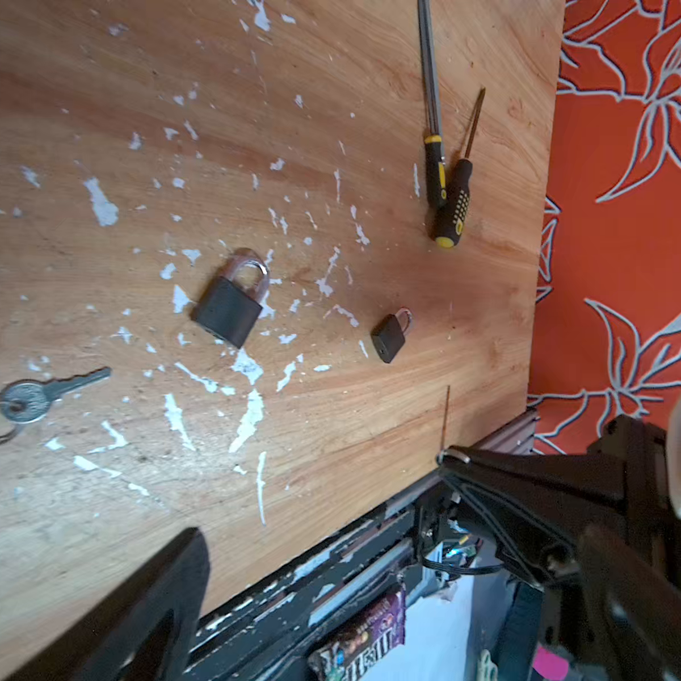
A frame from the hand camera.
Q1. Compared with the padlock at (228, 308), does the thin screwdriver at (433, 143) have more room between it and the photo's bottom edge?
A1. Yes.

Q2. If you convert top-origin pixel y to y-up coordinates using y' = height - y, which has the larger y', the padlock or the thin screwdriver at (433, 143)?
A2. The thin screwdriver.

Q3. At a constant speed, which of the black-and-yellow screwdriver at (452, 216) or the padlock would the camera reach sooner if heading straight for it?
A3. The padlock.

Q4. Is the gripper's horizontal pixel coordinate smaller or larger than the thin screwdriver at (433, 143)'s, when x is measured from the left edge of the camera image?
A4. Smaller.

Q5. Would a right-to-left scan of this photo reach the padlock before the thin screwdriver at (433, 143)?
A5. No.

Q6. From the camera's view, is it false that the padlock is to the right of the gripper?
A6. Yes.

